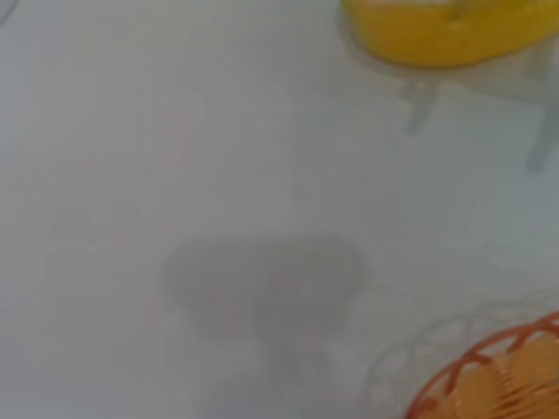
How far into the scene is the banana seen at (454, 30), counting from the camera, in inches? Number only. 13.6
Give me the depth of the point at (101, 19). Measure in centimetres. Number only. 43.7
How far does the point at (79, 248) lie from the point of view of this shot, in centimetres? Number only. 32.7
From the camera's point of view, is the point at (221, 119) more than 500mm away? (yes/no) no
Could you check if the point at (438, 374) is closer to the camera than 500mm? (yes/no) yes
